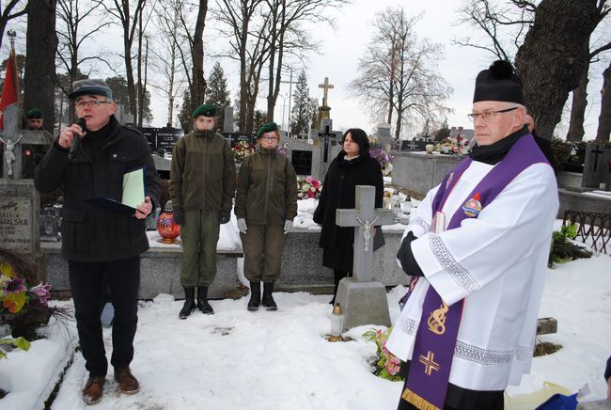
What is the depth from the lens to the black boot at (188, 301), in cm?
471.5
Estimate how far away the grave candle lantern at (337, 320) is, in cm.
420.7
